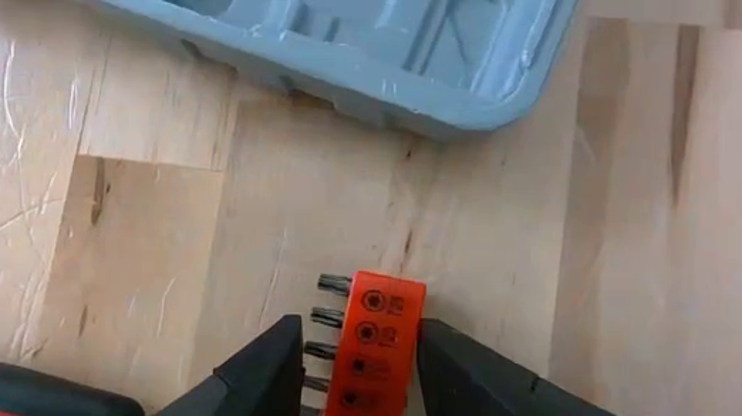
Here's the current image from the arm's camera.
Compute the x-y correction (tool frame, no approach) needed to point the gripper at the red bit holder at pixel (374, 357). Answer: right 3 mm, down 2 mm
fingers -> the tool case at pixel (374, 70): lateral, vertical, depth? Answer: right 3 mm, up 60 mm, forward 15 mm
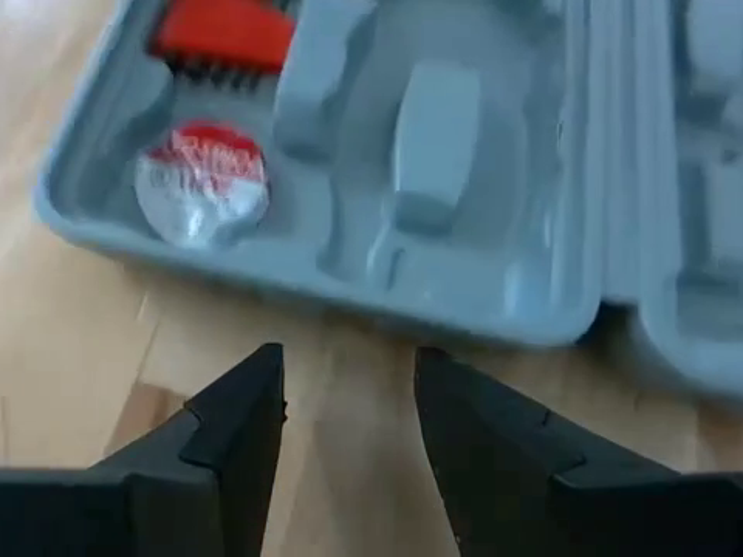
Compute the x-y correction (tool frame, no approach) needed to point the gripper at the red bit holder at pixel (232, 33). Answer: left 29 mm, up 73 mm
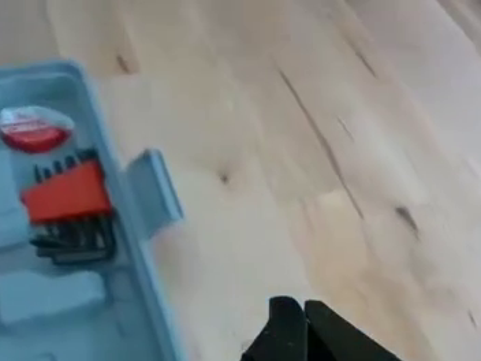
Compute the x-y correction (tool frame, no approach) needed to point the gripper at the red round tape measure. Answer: left 126 mm, up 33 mm
